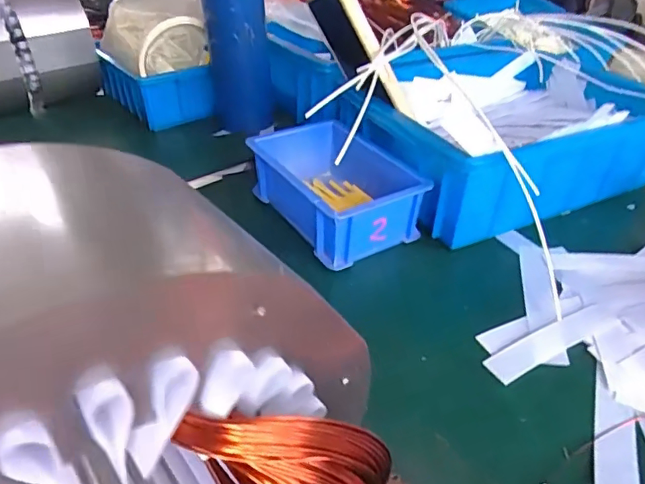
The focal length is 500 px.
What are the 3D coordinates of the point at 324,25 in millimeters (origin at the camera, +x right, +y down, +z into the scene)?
(2, -198, 459)

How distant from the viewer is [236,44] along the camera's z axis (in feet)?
1.72

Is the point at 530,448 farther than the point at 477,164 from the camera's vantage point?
No

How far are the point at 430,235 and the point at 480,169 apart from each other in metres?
0.09

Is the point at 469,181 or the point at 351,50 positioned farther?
the point at 351,50

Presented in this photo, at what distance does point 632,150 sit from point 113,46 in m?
0.57

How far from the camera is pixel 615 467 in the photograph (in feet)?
0.84

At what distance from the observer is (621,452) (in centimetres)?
26.5

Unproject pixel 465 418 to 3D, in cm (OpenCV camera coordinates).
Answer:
(8.1, 10.0, 28.4)

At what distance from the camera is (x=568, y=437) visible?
0.27 meters

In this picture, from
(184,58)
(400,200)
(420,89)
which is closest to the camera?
(400,200)

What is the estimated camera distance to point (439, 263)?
400 mm

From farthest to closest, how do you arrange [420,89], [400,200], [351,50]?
[420,89] → [351,50] → [400,200]

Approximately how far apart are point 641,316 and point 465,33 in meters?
0.37

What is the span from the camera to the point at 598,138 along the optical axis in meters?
0.41

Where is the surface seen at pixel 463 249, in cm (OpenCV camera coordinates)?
(11.5, 0.6, 40.9)

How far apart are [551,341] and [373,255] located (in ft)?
0.47

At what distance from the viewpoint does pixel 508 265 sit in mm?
395

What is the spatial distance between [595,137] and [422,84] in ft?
0.61

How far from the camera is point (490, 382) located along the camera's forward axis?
30.3cm

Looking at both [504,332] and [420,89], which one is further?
[420,89]

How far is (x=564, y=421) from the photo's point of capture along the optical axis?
11.05 inches

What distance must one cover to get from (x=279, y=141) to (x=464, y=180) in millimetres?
175
